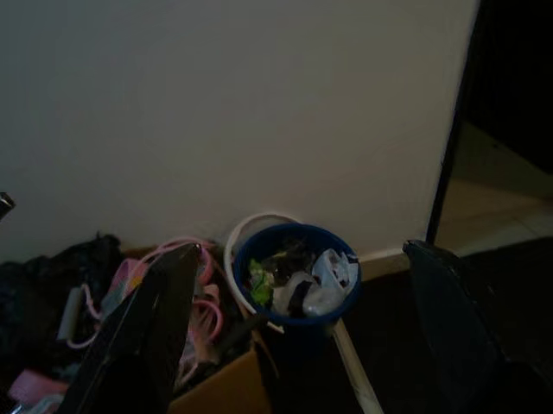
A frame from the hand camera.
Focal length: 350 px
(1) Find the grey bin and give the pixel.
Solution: I can't tell, because I don't see any grey bin.
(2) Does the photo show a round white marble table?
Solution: no
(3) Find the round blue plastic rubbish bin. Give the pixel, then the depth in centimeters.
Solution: column 298, row 280, 76 centimetres
